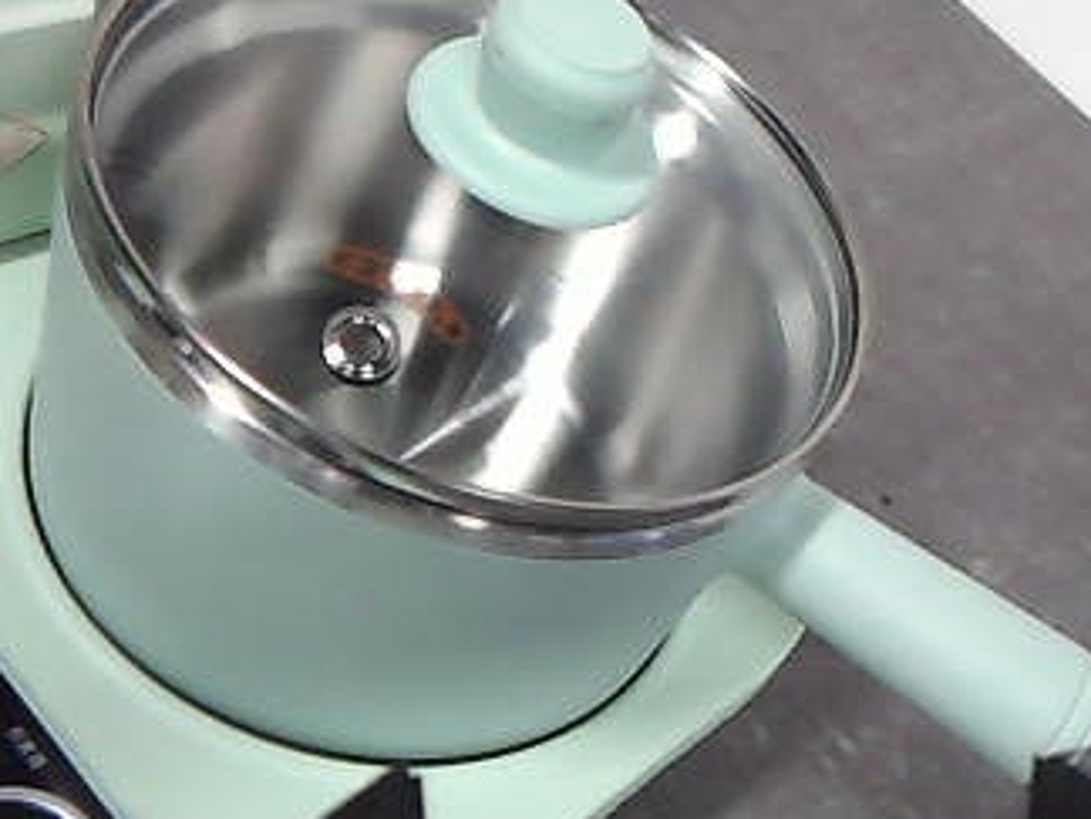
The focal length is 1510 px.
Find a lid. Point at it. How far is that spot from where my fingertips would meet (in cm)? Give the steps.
Where the fingertips would meet: at (735, 814), depth: about 12.3 cm
Lid: at (648, 321), depth: about 32.3 cm
Forward = object depth - fingertip depth = 32.3 - 12.3 = 20.0 cm
Right of the fingertips: about -1.7 cm
Down from the fingertips: about -5.7 cm
Distance = sqrt(forward^2 + right^2 + down^2) = sqrt(20.0^2 + (-1.7)^2 + (-5.7)^2) = 20.9 cm
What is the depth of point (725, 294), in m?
0.326
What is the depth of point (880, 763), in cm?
44.3
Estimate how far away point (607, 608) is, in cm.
28.7
